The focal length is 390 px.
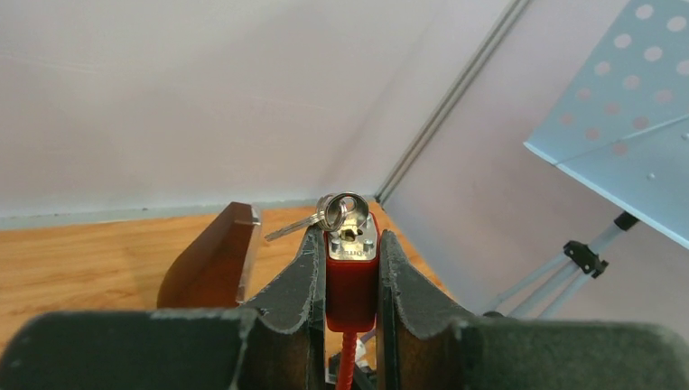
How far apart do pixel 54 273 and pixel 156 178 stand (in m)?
0.20

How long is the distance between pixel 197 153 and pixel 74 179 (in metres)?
0.18

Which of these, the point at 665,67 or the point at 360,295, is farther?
the point at 665,67

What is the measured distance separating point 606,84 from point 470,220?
1.508 feet

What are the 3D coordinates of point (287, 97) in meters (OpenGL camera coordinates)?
(-0.099, 0.172, -0.689)

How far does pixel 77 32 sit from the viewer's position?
1.483 feet

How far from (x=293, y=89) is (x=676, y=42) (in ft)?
1.85

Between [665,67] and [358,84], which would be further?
[358,84]

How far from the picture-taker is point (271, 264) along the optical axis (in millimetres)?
717

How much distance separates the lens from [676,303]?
66.3 cm

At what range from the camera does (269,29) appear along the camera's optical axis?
1.904 feet

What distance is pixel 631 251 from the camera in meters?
0.71

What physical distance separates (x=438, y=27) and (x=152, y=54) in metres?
0.53

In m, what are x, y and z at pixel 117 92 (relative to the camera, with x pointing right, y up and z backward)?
(-0.300, 0.136, -0.525)

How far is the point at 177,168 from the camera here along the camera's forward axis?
0.67m

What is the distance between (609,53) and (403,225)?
0.65 metres

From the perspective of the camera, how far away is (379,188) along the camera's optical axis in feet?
3.63

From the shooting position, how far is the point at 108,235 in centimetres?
60.5

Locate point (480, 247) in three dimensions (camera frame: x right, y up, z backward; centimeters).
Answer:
(32.8, -12.7, -92.5)

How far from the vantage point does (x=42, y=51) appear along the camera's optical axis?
0.45 metres

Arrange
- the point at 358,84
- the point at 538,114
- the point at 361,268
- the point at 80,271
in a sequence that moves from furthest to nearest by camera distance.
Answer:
the point at 538,114
the point at 358,84
the point at 80,271
the point at 361,268

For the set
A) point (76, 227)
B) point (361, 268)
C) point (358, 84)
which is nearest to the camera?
point (361, 268)

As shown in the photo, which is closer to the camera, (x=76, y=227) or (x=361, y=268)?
(x=361, y=268)
